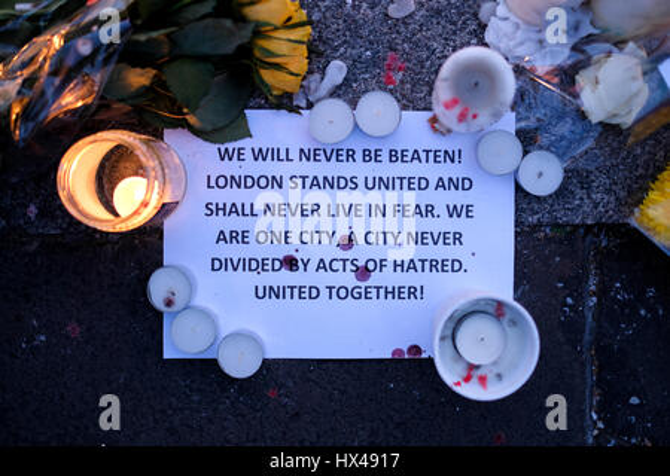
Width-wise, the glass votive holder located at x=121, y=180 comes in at 105 mm.
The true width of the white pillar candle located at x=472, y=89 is 75 mm.
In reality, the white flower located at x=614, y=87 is 59 mm wide.
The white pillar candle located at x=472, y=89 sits 549 mm from the camera.
